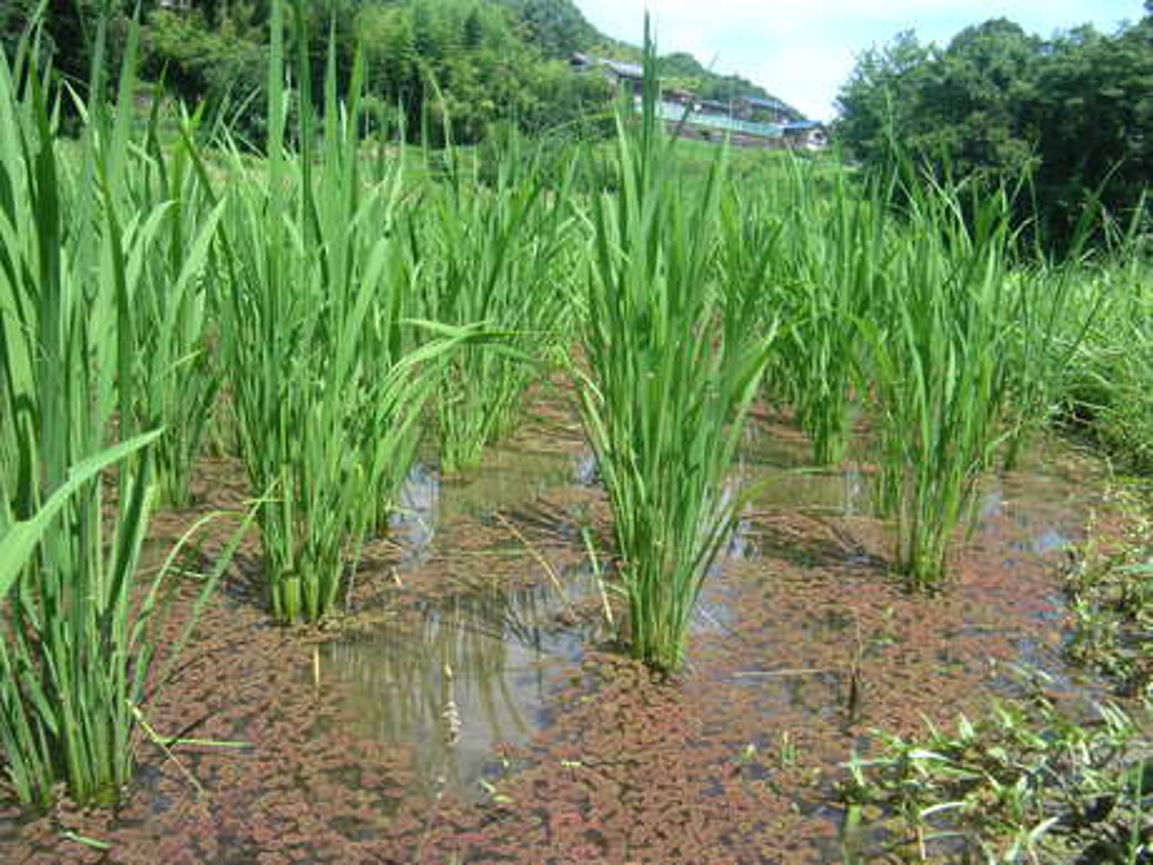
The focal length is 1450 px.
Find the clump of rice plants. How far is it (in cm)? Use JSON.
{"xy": [662, 377], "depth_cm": 161.6}
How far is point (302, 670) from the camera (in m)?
1.663
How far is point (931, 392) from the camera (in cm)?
197.3
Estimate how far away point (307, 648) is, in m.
1.709
